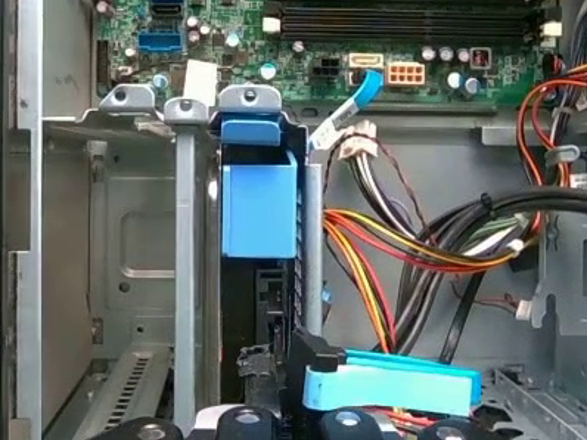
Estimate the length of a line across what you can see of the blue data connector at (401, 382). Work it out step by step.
Actual size ≈ 4.2 cm
Endpoints: (304, 379), (480, 385)
Size in the image = √((480 − 304)² + (385 − 379)²) = 176 px
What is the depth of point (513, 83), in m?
0.308
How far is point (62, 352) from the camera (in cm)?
24.7
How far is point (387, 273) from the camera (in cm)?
31.5
